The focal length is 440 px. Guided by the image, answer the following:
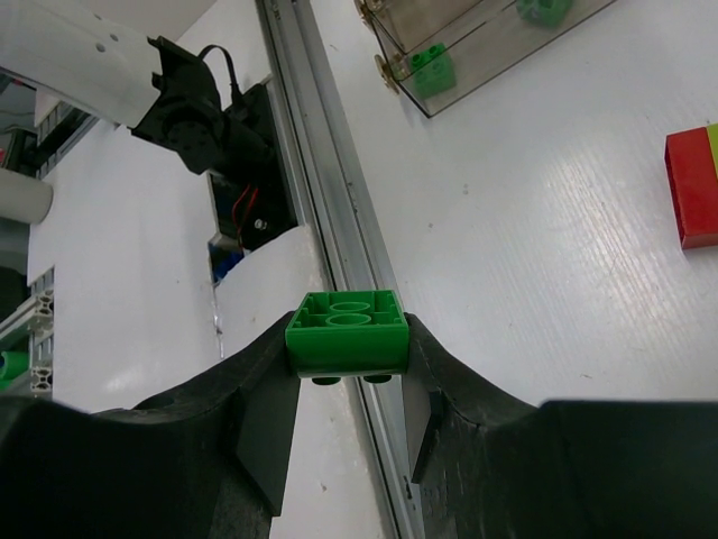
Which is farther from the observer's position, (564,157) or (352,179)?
(352,179)

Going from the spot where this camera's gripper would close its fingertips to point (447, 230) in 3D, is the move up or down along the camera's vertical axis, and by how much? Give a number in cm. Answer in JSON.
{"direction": "up", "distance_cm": 4.8}

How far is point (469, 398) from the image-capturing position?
0.256ft

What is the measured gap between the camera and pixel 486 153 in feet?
1.158

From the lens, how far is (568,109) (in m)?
0.325

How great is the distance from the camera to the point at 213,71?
0.579 m

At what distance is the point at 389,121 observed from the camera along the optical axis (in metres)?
0.412

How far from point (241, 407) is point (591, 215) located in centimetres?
29.1

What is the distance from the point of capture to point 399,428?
35.2cm

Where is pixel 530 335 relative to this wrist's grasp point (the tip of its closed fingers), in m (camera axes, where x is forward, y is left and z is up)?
(0.156, -0.118, -0.029)

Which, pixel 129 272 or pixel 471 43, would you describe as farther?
pixel 129 272

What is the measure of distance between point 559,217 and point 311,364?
25.5cm

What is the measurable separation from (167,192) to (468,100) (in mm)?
412

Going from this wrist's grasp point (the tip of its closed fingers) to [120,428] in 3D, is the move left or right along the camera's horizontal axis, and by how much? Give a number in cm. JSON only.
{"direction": "left", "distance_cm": 1.9}

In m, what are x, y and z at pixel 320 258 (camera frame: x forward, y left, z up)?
(0.422, 0.046, 0.007)

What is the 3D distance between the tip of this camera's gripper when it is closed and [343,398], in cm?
23.8

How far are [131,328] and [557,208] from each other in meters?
0.520

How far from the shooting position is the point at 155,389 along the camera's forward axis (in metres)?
0.512

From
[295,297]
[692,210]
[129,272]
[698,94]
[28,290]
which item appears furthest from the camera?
[28,290]

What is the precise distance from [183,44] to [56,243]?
39.4 cm

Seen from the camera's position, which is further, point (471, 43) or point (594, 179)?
point (471, 43)

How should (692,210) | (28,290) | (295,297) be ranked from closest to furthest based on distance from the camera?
(692,210)
(295,297)
(28,290)

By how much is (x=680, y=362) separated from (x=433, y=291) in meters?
0.167

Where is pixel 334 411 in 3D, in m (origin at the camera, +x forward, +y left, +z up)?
(0.371, 0.029, -0.122)

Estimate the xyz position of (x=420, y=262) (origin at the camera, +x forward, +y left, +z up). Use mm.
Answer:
(364, -42, 4)

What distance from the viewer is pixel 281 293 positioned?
43.1 centimetres

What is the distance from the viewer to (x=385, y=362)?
0.116 metres
